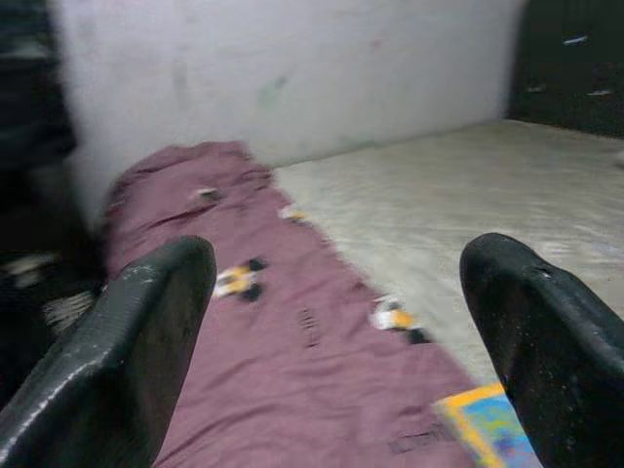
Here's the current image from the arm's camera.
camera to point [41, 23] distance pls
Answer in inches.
About 39 inches

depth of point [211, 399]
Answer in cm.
About 53 centimetres

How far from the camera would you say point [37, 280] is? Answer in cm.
About 94 centimetres

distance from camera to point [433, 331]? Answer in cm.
About 63 centimetres

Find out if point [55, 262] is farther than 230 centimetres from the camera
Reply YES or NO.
NO

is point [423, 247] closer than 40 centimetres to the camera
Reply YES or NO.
NO

